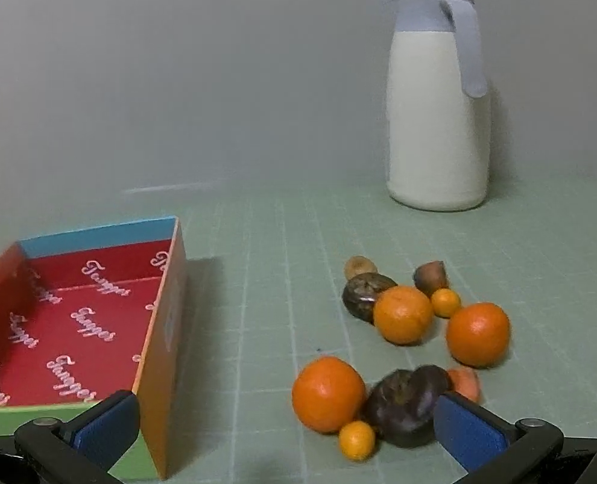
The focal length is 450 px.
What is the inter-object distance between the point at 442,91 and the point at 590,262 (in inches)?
9.33

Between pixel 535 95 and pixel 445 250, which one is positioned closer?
pixel 445 250

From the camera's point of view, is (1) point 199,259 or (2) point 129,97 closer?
(1) point 199,259

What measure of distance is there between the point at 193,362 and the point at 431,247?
10.16 inches

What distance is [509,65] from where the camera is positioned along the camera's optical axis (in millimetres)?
574

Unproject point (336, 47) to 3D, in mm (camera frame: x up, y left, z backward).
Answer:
(262, -52, -566)

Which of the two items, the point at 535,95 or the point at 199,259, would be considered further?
the point at 535,95

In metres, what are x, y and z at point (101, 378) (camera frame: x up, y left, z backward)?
(-0.090, 0.132, -0.273)

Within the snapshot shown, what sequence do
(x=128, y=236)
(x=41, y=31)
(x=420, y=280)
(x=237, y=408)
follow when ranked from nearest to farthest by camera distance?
(x=237, y=408) → (x=420, y=280) → (x=128, y=236) → (x=41, y=31)

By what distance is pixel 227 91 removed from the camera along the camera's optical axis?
584mm

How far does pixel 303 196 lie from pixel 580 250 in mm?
353

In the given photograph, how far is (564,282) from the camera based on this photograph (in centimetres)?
35.3

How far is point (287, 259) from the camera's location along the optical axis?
0.43m

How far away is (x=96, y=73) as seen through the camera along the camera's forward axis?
563mm

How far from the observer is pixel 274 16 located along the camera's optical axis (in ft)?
1.80

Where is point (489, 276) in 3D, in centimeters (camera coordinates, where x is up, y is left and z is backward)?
(-2.8, -17.0, -37.5)

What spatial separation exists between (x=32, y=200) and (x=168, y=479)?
586 mm

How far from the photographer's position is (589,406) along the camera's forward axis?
0.716 ft

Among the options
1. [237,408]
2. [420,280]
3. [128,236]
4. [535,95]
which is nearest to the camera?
[237,408]

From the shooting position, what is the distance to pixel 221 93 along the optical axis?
1.917 ft

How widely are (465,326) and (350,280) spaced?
105mm

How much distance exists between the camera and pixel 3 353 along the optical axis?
298 millimetres

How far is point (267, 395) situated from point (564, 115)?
2.054 ft
